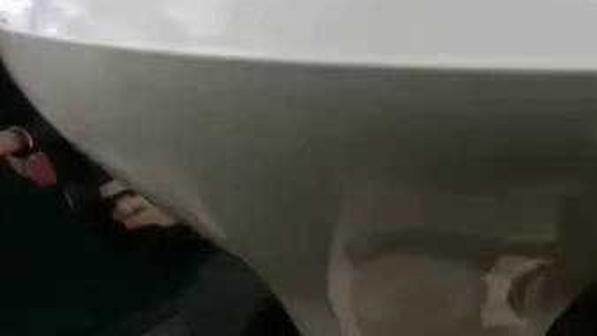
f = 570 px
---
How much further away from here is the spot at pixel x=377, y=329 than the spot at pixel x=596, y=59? About 2.6cm.
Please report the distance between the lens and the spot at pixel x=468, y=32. About 4.3cm.
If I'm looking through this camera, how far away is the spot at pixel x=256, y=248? About 6.4cm.
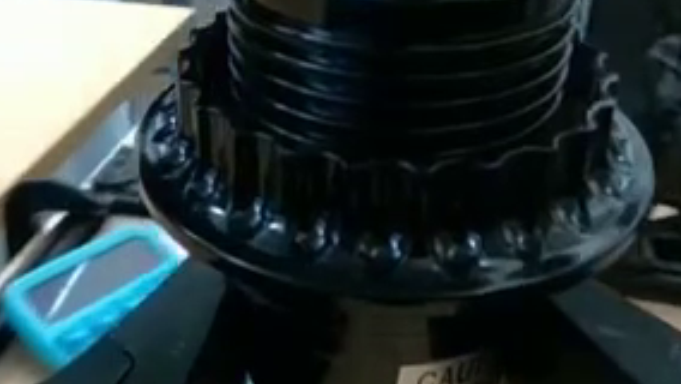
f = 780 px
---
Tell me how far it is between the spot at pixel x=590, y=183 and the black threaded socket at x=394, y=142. About 2.2cm.
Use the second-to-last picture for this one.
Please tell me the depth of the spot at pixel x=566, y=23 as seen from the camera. About 4.2cm.
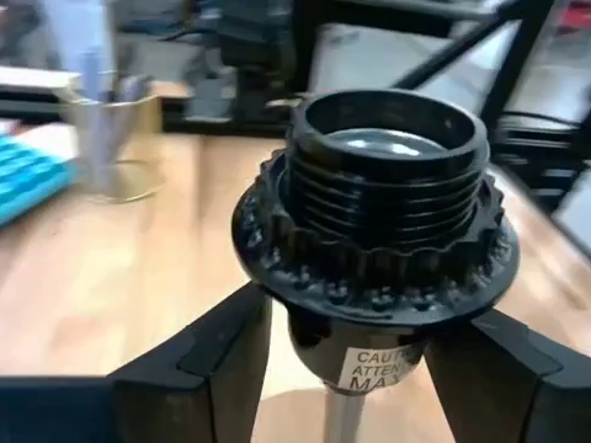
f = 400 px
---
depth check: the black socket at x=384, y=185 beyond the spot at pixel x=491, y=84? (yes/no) No.
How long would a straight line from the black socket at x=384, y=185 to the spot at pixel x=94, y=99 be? About 38.6cm.
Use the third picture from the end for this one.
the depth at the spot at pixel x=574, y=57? About 4.2cm.
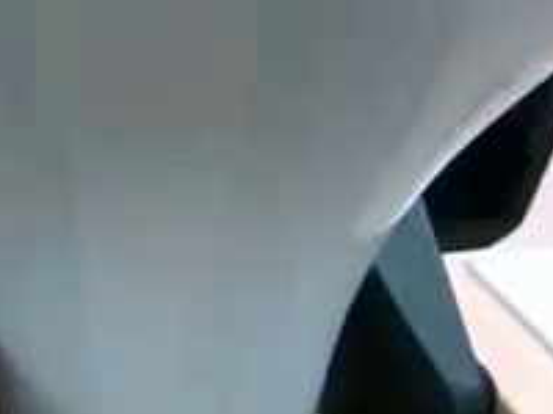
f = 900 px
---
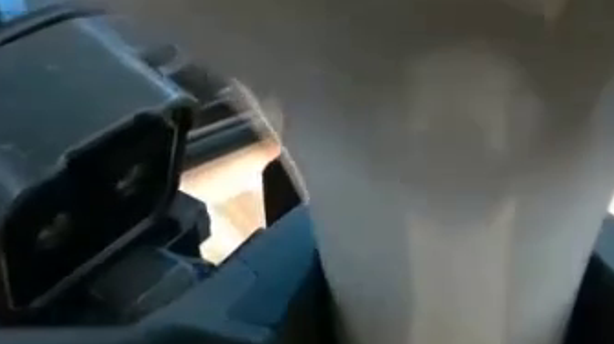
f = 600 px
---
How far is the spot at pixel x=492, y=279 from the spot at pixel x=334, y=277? About 2.0cm.
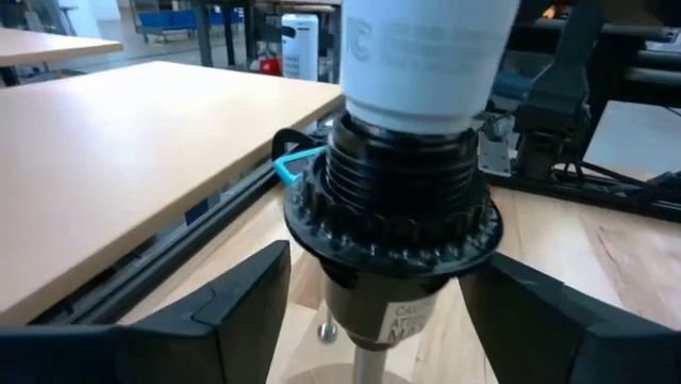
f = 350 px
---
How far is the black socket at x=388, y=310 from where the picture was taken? About 8.8cm.
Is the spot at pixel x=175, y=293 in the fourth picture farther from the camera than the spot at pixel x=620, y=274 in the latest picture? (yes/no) No.
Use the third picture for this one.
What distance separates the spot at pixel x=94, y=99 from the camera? About 37.6cm.
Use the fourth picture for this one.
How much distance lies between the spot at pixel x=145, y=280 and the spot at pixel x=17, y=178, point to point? About 1.3cm.
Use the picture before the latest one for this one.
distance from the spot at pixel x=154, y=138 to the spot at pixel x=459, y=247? About 9.1cm.
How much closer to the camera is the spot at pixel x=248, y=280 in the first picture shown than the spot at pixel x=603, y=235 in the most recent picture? 35.5cm.
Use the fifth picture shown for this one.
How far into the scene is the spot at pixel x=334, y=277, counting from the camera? About 7.5cm.
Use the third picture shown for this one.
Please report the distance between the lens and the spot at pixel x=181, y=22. About 337.0cm.
